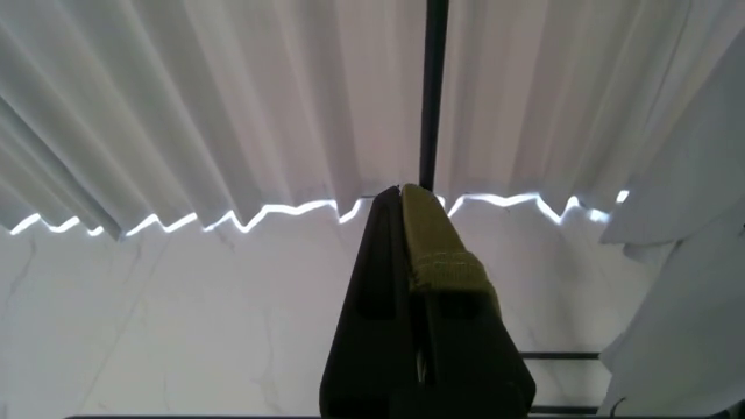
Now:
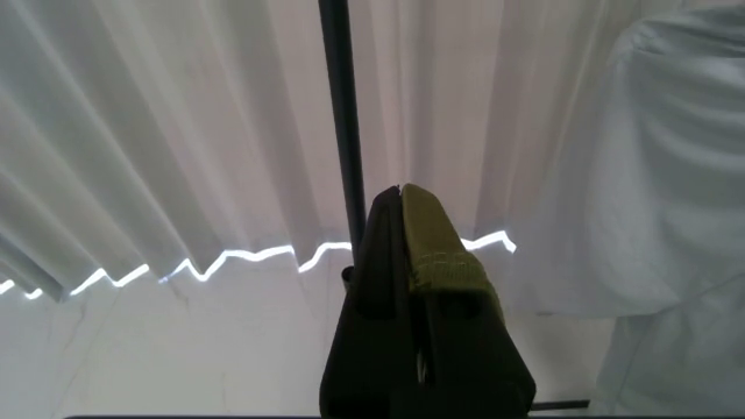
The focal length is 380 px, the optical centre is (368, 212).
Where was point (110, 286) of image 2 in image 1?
[161, 231]
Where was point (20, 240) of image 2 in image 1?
[85, 183]
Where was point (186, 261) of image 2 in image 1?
[231, 212]
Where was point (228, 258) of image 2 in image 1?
[269, 213]
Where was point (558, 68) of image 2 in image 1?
[608, 29]
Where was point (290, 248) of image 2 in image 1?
[331, 200]
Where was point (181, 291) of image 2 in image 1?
[227, 238]
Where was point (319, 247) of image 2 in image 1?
[358, 200]
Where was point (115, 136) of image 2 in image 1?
[177, 85]
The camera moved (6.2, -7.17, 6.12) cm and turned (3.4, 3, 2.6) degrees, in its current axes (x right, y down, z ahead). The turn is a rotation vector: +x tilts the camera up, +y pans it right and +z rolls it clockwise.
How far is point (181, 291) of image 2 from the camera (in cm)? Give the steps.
In image 1: (227, 238)
Lens distortion: small
Corrected for the turn = (227, 238) rotated by (-3.4, -3, -2.6) degrees = (205, 269)
Shift in x = 205 - 181 = 24 px
Pixels from centre = 205 - 368 = -163 px
Depth = (focal length * move right - pixels from centre * move ahead) / shift = (380 * 6.2 - (-163) * 6.12) / 24 = (2356 - (-997.56)) / 24 = 3353.56 / 24 = 139.7 cm
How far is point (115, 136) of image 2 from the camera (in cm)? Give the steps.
In image 1: (177, 85)
Lens distortion: small
Corrected for the turn = (177, 85) rotated by (-3.4, -3, -2.6) degrees = (150, 116)
Shift in x = 150 - 115 = 35 px
Pixels from centre = 150 - 368 = -218 px
Depth = (focal length * move right - pixels from centre * move ahead) / shift = (380 * 6.2 - (-218) * 6.12) / 35 = (2356 - (-1334.16)) / 35 = 3690.16 / 35 = 105.4 cm
